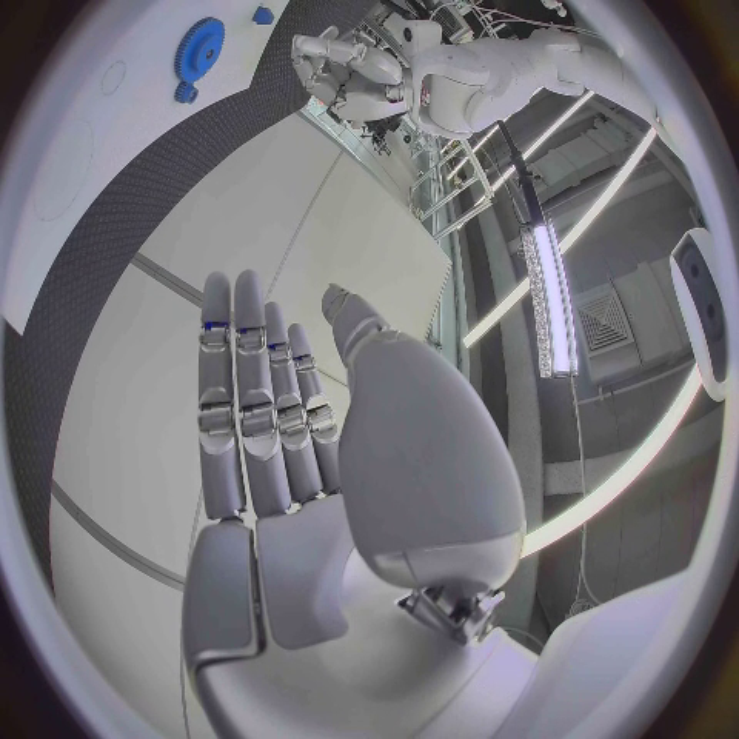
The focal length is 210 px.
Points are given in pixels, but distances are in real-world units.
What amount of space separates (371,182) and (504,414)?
211.4 cm

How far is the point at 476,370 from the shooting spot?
2.252 m

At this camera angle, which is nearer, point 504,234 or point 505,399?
point 505,399

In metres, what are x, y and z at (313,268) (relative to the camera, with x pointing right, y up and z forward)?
(-0.262, 0.436, 1.058)

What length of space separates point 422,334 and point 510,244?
7.460 ft

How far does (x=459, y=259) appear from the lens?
263.8 centimetres

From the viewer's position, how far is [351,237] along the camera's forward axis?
1112 millimetres

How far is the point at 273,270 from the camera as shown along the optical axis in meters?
0.972

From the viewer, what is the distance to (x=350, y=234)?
1.104m

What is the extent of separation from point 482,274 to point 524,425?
1.741 meters

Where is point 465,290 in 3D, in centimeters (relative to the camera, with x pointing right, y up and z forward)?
(143.6, 87.6, 259.3)

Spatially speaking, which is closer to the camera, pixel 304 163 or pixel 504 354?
pixel 304 163

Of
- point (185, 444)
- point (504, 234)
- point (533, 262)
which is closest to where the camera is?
point (533, 262)

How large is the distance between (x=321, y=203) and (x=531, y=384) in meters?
2.300

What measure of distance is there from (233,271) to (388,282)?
2.934 feet

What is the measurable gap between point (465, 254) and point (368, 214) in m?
2.337

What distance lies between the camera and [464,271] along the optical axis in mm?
2651

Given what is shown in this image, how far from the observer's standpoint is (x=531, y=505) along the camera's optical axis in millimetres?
1310

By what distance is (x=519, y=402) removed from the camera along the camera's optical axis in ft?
5.890

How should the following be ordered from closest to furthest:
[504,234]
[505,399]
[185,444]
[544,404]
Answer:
[185,444]
[544,404]
[505,399]
[504,234]

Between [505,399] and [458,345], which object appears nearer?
[505,399]

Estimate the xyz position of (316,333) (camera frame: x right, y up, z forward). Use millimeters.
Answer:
(-249, 158, 1119)

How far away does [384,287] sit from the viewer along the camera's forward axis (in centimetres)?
125.0
